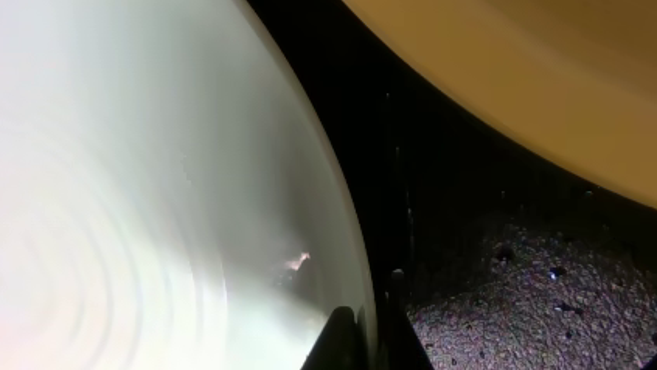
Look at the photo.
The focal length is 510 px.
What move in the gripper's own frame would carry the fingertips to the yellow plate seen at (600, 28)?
Right: 3.5 cm, up: 5.9 cm, forward: 0.2 cm
